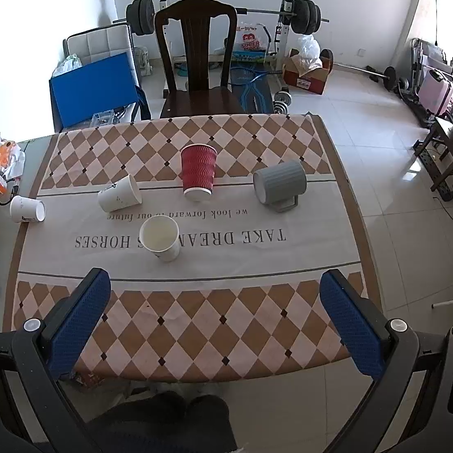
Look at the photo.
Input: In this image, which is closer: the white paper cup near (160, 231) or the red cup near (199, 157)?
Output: When the white paper cup near (160, 231) and the red cup near (199, 157) are compared by distance to the camera, the closer is the white paper cup.
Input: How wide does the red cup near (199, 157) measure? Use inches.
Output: The real-world width of the red cup near (199, 157) is close to 3.0 in.
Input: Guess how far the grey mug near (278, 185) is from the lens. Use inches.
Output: Relative to the camera, the grey mug near (278, 185) sits at a depth of 21.2 in.
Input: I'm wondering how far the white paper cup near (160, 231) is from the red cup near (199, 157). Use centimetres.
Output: Taking depth into account, the red cup near (199, 157) and the white paper cup near (160, 231) are 19.3 cm apart.
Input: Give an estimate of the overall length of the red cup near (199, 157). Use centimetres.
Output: The longest side of the red cup near (199, 157) is approximately 13.1 cm.
